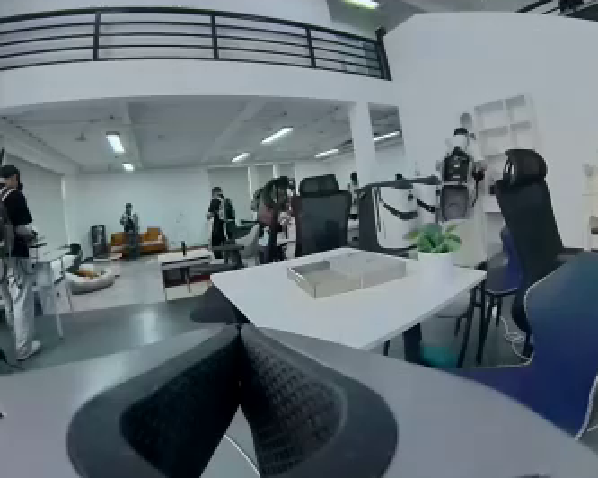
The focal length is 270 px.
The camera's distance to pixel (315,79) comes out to 342 cm.
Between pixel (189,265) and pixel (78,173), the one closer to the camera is pixel (189,265).
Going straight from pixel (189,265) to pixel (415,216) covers 285 cm.
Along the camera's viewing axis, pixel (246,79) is 293 cm out.
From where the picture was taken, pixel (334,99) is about 360 cm away.
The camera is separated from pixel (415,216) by 346 cm.
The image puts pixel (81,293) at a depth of 369 cm.
